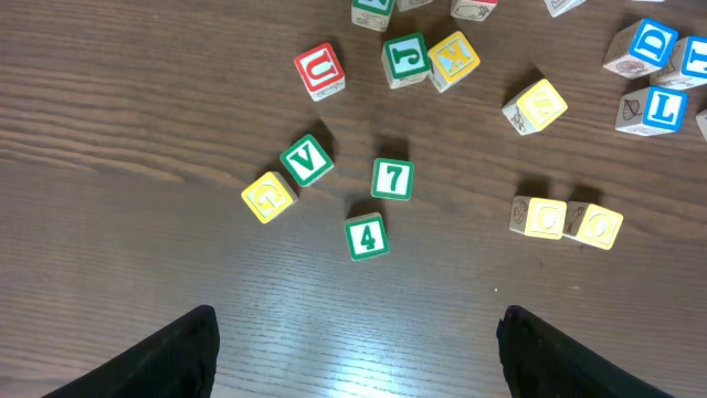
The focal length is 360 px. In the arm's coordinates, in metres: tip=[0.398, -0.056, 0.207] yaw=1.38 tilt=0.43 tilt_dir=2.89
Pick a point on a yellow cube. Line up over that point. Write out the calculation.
Yellow cube: pixel (268, 197)
Going straight down, the gripper lands at: (348, 236)
Error right in the image: about -0.062 m
Error up in the image: about 0.030 m
Image right, in the arm's axes = (cos(yaw), sin(yaw)) = (cos(1.38), sin(1.38)) = (0.190, 0.982)
Image up, in the arm's axes = (-sin(yaw), cos(yaw)) = (-0.982, 0.190)
Move = error right * image right + error up * image up = -0.062 * (0.190, 0.982) + 0.030 * (-0.982, 0.190) = (-0.041, -0.055) m
Goal = tip + move = (0.398, -0.056) + (-0.041, -0.055) = (0.357, -0.111) m
Length of the move = sqrt((-0.041)^2 + (-0.055)^2) = 0.069 m
Lined up before the move (within 0.02 m)? 0.069 >= 0.02, so no
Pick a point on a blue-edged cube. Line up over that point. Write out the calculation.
Blue-edged cube: pixel (652, 108)
Going straight down, the gripper lands at: (348, 236)
Error right in the image: about 0.233 m
Error up in the image: about 0.101 m
Image right, in the arm's axes = (cos(yaw), sin(yaw)) = (cos(1.38), sin(1.38)) = (0.190, 0.982)
Image up, in the arm's axes = (-sin(yaw), cos(yaw)) = (-0.982, 0.190)
Move = error right * image right + error up * image up = 0.233 * (0.190, 0.982) + 0.101 * (-0.982, 0.190) = (-0.055, 0.248) m
Goal = tip + move = (0.398, -0.056) + (-0.055, 0.248) = (0.343, 0.192) m
Length of the move = sqrt((-0.055)^2 + 0.248^2) = 0.254 m
Lined up before the move (within 0.02 m)? 0.254 >= 0.02, so no
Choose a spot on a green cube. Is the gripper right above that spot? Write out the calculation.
Green cube: pixel (305, 159)
Going straight down, the gripper lands at: (348, 236)
Error right in the image: about -0.034 m
Error up in the image: about 0.059 m
Image right, in the arm's axes = (cos(yaw), sin(yaw)) = (cos(1.38), sin(1.38)) = (0.190, 0.982)
Image up, in the arm's axes = (-sin(yaw), cos(yaw)) = (-0.982, 0.190)
Move = error right * image right + error up * image up = -0.034 * (0.190, 0.982) + 0.059 * (-0.982, 0.190) = (-0.064, -0.022) m
Goal = tip + move = (0.398, -0.056) + (-0.064, -0.022) = (0.334, -0.078) m
Length of the move = sqrt((-0.064)^2 + (-0.022)^2) = 0.068 m
Lined up (within 0.02 m)? 0.068 >= 0.02, so no
